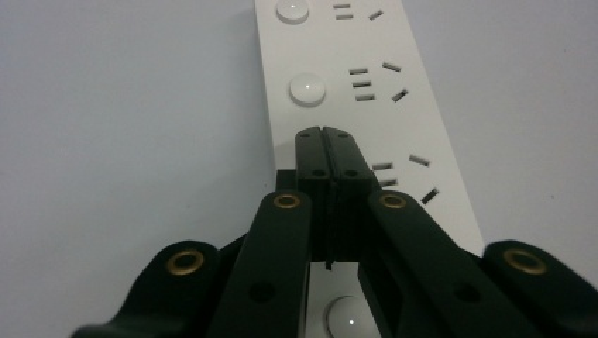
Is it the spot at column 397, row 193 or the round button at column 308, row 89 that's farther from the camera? the round button at column 308, row 89
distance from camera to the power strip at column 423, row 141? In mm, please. 118 mm
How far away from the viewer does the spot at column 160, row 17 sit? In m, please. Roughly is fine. 0.17 m
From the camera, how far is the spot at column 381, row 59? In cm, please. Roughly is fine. 13 cm
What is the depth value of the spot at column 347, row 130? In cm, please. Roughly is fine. 12 cm
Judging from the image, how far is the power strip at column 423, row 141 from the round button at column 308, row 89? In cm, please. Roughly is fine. 5 cm
